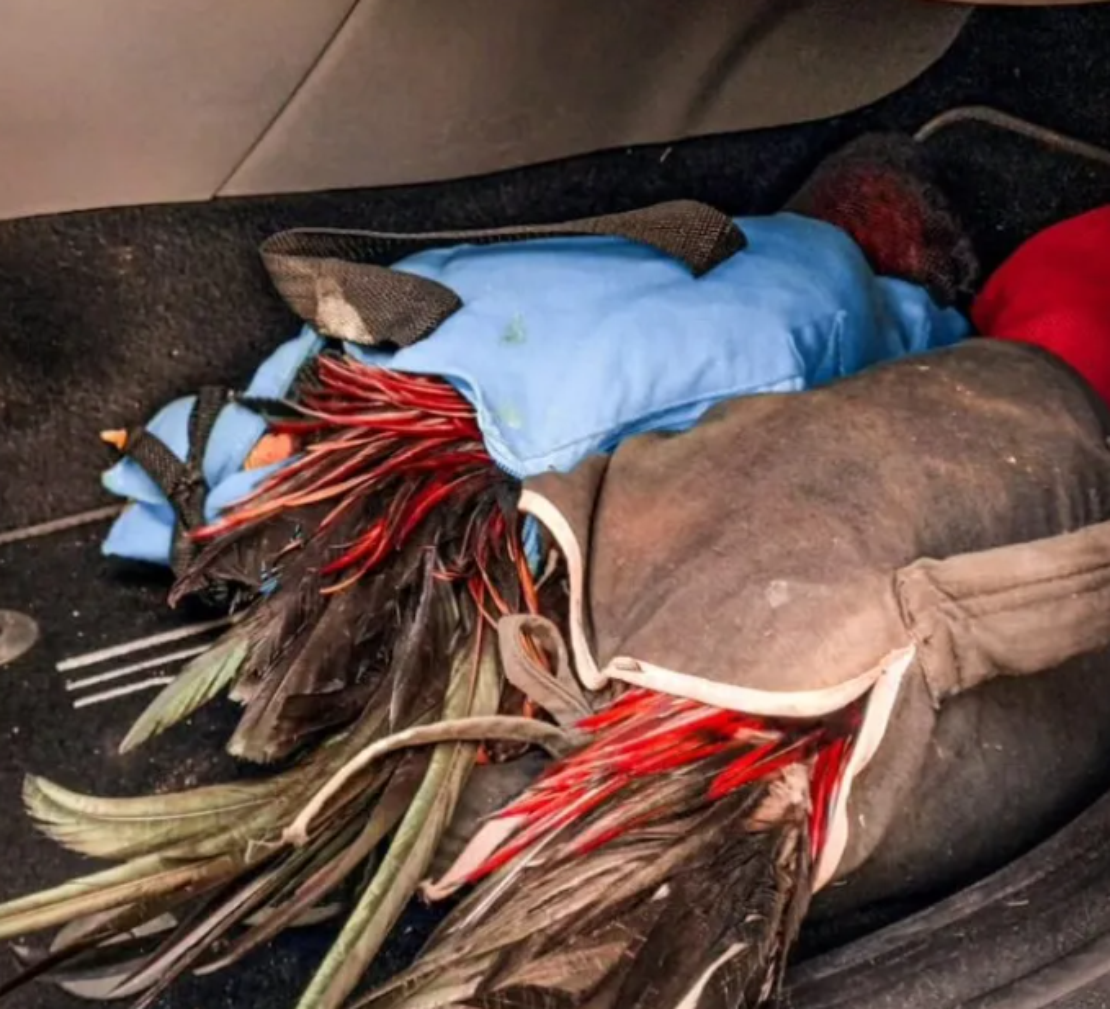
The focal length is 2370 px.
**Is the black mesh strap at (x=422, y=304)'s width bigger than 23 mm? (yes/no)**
yes

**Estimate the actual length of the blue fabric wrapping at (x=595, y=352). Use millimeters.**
I'd put the blue fabric wrapping at (x=595, y=352) at 375 mm.

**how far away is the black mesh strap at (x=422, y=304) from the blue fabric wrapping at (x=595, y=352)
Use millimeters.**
My estimate is 86 mm.

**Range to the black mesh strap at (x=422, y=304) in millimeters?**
Its depth is about 1069 mm.

